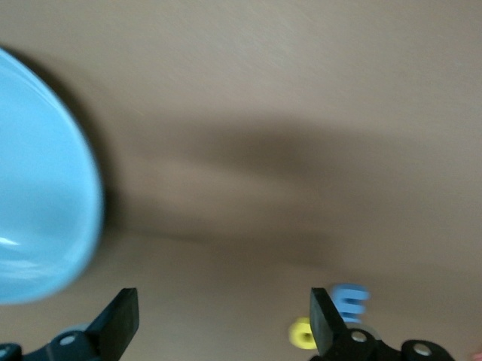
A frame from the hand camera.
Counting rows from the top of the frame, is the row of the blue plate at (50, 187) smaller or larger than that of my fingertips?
smaller
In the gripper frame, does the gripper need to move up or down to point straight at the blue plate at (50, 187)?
up
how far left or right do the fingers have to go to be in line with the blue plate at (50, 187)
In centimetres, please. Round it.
left: 13 centimetres
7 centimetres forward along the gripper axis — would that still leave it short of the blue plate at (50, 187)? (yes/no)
no
